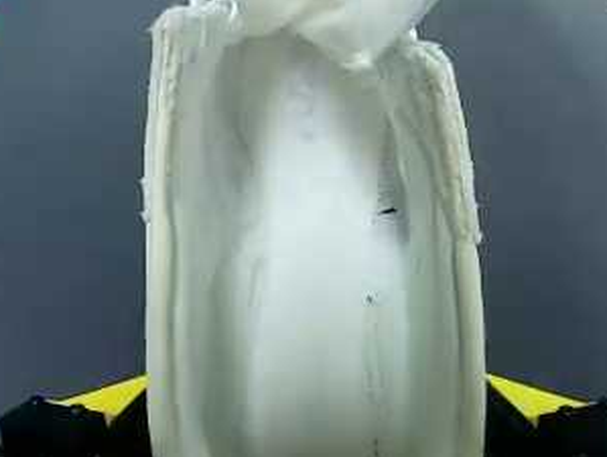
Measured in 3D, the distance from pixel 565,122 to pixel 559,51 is 3.5 inches.
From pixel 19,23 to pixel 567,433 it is 16.7 inches.
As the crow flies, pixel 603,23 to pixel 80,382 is 20.0 inches.
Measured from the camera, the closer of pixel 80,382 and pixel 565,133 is pixel 80,382.
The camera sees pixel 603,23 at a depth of 12.5 inches.
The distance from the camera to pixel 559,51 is 10.9 inches.
